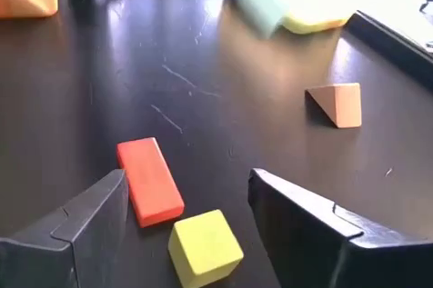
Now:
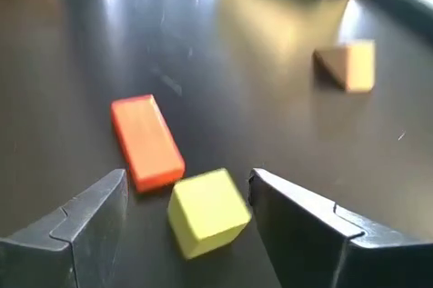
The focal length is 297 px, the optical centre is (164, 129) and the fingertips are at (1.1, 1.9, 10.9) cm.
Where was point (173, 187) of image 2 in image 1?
[173, 225]
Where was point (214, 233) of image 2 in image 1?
[210, 269]
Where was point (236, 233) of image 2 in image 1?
[232, 268]
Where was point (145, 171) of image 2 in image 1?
[147, 208]
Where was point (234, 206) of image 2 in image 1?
[228, 244]
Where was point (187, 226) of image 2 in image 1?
[186, 261]
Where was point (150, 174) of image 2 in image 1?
[152, 211]
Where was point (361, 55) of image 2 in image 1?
[349, 94]
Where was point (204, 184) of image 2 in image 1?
[201, 223]
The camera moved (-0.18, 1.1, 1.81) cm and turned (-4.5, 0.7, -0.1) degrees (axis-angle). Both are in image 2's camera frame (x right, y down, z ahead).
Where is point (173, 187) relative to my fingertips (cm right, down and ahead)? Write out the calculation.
In image 1: (173, 225)
Lens distortion: small
Corrected for the turn = (173, 225) rotated by (4.5, -0.7, 0.1) degrees = (169, 200)
Disparity in y = 200 − 187 = 13 px
Pixels from centre = 200 − 129 = 71 px
Depth = (focal length × move down − pixels from centre × move ahead) / disparity = (297 × 1.1 − 71 × 1.81) / 13 = (326.7 − 128.51) / 13 = 198.19 / 13 = 15.2 cm
Right of the camera = (x − centre x) × depth / focal length = (173 − 164) × 15.2 / 297 = 0.5 cm
Down from the camera = (y − centre y) × depth / focal length = (187 − 129) × 15.2 / 297 = 3.0 cm
Offset = (right, down, depth) − fingertips = (0.5, 3.0, 15.2) − (1.1, 1.9, 10.9) = (-0.6, 1.1, 4.3) cm
Is that point where the fingertips would close? no
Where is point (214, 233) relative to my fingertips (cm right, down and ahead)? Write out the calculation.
In image 1: (210, 269)
Lens distortion: small
Corrected for the turn = (210, 269) rotated by (4.5, -0.7, 0.1) degrees = (205, 241)
Disparity in x = 205 − 214 = -9 px, too small to triangulate
Depth ≈ 13.5 cm
Right of the camera = (x − centre x) × depth / focal length = (214 − 164) × 13.5 / 297 = 2.3 cm
Down from the camera = (y − centre y) × depth / focal length = (233 − 129) × 13.5 / 297 = 4.7 cm
Offset = (right, down, depth) − fingertips = (2.3, 4.7, 13.5) − (1.1, 1.9, 10.9) = (1.2, 2.8, 2.6) cm
Is that point where the fingertips would close? no
